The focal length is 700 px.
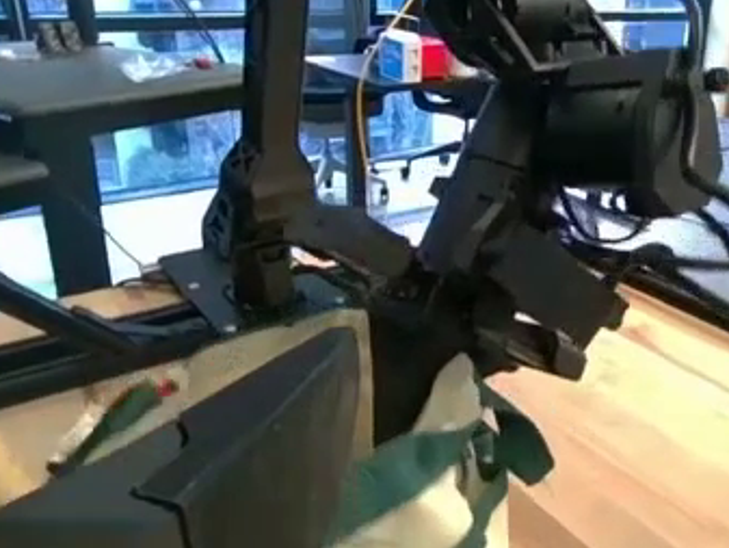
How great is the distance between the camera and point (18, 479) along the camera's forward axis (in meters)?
0.54

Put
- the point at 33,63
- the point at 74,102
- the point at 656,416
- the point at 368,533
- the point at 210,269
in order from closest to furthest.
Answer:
the point at 368,533 < the point at 656,416 < the point at 210,269 < the point at 74,102 < the point at 33,63

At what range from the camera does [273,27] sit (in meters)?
0.56

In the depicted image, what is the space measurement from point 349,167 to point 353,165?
0.412ft

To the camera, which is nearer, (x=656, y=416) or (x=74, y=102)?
(x=656, y=416)

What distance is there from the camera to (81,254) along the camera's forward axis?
3.650 ft

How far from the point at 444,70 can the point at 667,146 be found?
2.37 metres

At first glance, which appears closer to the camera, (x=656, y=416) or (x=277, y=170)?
(x=656, y=416)

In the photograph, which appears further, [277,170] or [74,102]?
[74,102]

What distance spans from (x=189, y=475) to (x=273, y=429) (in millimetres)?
12

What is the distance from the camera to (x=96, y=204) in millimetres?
1107

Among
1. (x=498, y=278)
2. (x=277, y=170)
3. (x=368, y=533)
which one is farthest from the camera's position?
(x=277, y=170)

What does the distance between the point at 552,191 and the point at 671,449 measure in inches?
11.05

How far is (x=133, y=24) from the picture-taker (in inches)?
134.18

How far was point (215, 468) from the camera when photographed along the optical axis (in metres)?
0.07

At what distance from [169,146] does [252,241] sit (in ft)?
9.85

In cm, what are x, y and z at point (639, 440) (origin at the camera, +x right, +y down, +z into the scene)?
(21.4, 13.1, 52.5)

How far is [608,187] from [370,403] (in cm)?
15.9

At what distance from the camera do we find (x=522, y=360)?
37.6 cm

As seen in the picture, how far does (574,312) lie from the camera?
31.3 cm

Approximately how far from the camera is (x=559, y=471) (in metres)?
0.50

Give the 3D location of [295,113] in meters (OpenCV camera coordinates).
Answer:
(-0.057, -0.138, 0.618)

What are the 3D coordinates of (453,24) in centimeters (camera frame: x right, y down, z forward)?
(4.5, -12.7, 35.0)
